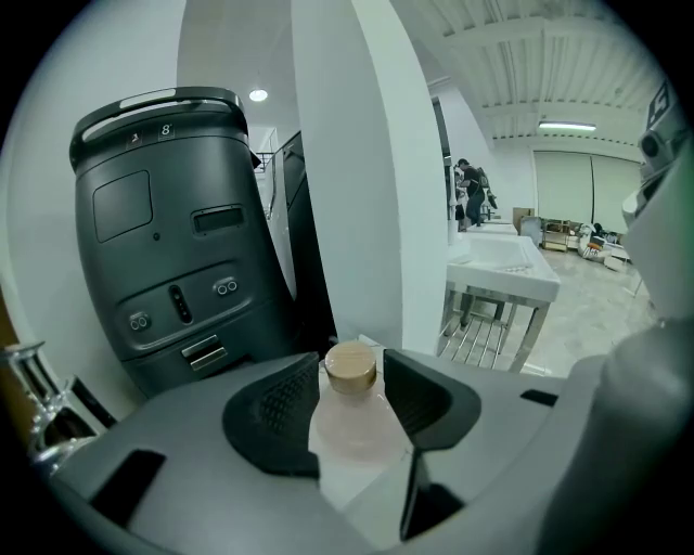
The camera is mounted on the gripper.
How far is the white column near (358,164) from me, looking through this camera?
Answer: Around 0.231 m.
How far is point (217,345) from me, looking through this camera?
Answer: Around 0.337 m.
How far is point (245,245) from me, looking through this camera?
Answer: Around 0.380 m.
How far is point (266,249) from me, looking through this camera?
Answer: Around 0.444 m.
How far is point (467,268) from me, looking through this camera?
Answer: Around 0.389 m.
